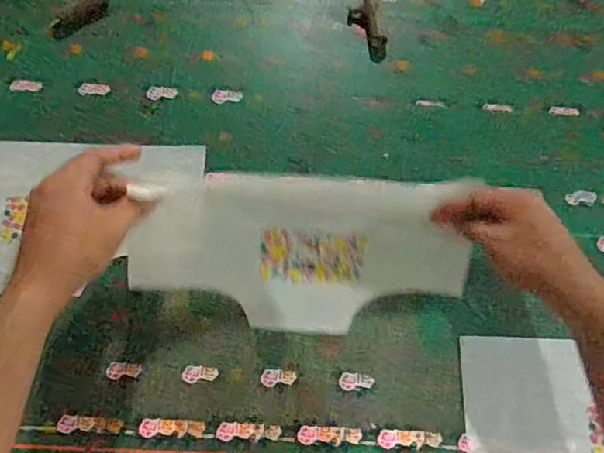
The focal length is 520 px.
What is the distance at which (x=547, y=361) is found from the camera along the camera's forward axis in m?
0.521

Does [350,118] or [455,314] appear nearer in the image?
[455,314]

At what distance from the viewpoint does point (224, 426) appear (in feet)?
1.605

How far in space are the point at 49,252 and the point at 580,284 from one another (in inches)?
15.96

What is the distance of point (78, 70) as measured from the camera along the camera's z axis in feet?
1.960

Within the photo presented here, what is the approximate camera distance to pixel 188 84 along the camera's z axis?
596 millimetres

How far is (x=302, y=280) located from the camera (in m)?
0.501

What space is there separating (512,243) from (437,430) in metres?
0.191

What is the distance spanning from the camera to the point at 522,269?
443 mm

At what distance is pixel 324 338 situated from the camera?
0.513 m

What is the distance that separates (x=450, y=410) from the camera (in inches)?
19.54

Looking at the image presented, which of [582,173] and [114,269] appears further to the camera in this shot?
[582,173]

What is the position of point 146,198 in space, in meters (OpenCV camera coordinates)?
(-0.136, -0.024, 0.456)

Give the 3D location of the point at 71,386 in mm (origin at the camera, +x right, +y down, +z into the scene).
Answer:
(-217, 152, 492)

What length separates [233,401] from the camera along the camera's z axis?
495 mm

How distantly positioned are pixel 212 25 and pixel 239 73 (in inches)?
2.78

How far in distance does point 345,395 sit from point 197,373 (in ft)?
0.473

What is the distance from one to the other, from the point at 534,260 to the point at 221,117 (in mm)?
361

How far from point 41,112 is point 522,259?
0.522 m

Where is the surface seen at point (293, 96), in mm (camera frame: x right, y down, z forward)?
(-10, -152, 605)

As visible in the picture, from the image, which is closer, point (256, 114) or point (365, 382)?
point (365, 382)
